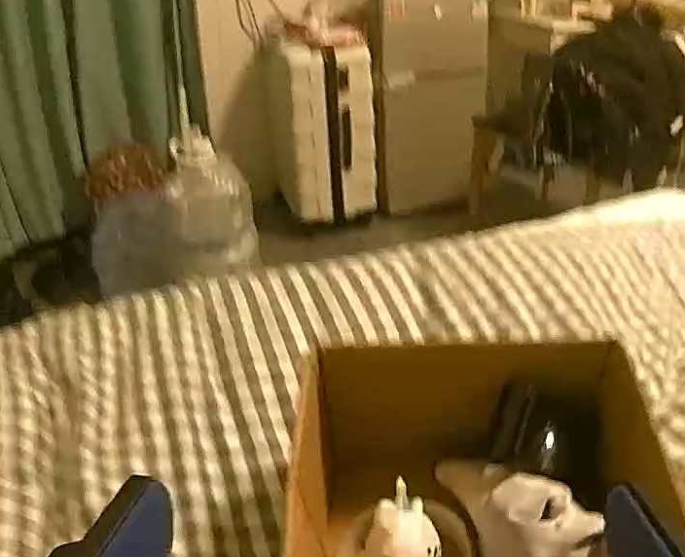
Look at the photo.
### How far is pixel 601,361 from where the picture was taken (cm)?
Approximately 32 centimetres.

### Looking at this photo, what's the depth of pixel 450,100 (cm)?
I'd say 192 centimetres.

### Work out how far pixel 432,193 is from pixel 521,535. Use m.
Estimated: 1.86 metres.

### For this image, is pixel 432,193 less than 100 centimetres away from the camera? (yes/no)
No.

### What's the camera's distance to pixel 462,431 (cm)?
36 centimetres.

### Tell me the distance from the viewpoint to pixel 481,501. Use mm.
The camera is 306 millimetres from pixel 481,501.

